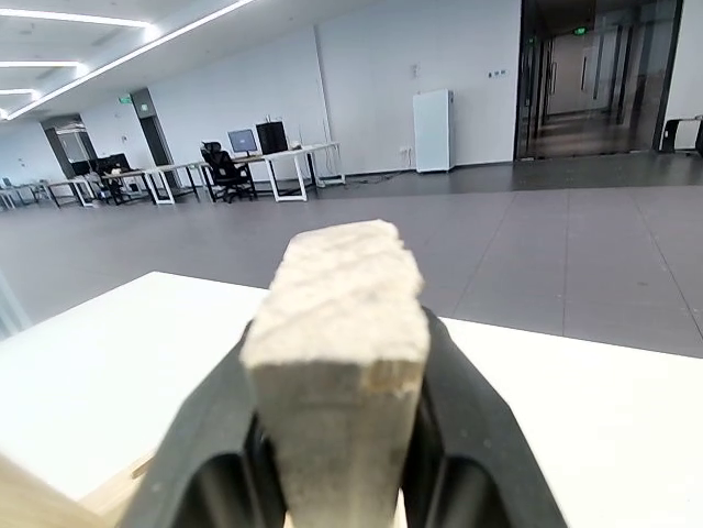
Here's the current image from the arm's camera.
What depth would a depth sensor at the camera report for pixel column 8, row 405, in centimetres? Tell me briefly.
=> That's 43.1 centimeters.
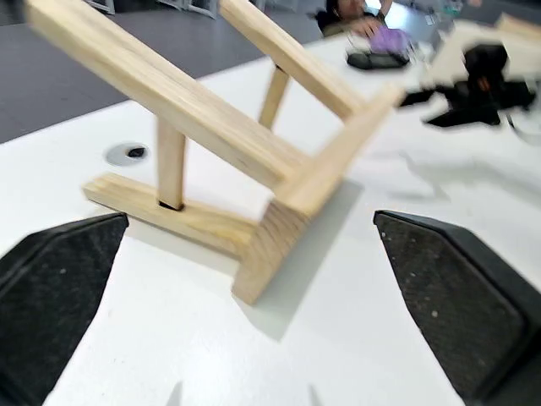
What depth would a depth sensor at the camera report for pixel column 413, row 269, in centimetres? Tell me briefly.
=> That's 7.5 centimeters.
